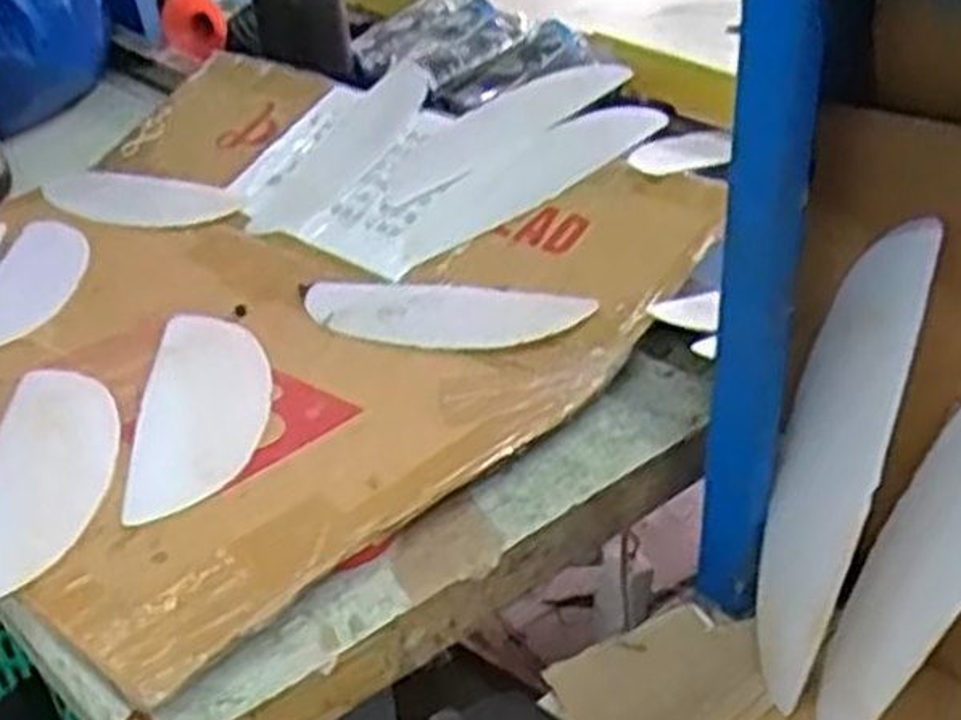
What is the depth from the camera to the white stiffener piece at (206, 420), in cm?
68.0
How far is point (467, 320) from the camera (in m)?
0.735
